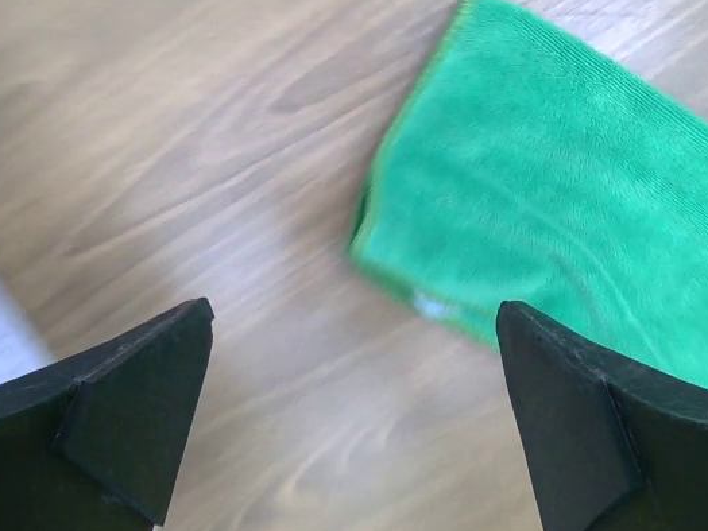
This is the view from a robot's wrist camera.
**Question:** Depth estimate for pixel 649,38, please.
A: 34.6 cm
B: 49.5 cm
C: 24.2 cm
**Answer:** C

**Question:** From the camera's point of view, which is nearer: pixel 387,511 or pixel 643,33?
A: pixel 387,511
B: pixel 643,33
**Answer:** B

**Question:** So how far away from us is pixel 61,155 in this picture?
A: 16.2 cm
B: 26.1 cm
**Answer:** B

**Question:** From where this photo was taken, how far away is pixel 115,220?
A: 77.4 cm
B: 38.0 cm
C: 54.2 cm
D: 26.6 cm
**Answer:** D

